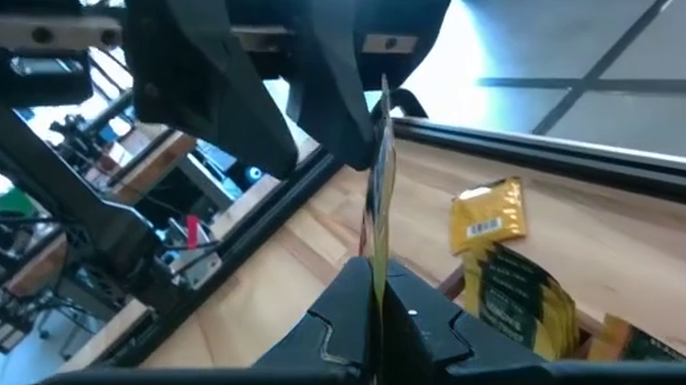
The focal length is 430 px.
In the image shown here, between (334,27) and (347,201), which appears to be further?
(347,201)

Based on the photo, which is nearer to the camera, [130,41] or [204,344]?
[130,41]

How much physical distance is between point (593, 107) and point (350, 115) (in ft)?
6.075

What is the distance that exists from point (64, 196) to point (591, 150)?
0.508 m

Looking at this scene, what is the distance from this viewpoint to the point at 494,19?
2.797 m

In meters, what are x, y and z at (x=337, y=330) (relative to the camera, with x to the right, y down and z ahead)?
(-0.001, 0.022, 0.067)

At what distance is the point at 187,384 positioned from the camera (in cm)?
3.3

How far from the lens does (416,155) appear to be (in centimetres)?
52.7

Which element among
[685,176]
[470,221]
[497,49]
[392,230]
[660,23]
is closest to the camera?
[685,176]

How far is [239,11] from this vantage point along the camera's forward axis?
0.172 metres

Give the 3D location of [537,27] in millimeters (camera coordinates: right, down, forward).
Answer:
(1074, -914, 2403)

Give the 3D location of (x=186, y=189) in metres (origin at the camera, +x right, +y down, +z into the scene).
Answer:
(-0.602, -0.010, 1.645)

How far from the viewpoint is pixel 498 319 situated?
9.37 inches

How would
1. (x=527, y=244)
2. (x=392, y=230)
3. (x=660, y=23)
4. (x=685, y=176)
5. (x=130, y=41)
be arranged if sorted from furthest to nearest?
(x=660, y=23) > (x=392, y=230) > (x=527, y=244) > (x=685, y=176) > (x=130, y=41)

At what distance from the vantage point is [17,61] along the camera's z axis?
0.160m

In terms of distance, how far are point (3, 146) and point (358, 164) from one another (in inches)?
16.86

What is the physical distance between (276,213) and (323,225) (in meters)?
0.091

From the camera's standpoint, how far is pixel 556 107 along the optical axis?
71.08 inches

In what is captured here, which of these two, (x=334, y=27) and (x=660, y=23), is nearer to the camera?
(x=334, y=27)

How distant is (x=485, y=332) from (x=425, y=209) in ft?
1.246

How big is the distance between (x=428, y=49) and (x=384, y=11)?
37 mm

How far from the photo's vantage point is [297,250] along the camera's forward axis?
20.79 inches

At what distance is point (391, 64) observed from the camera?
0.221 m
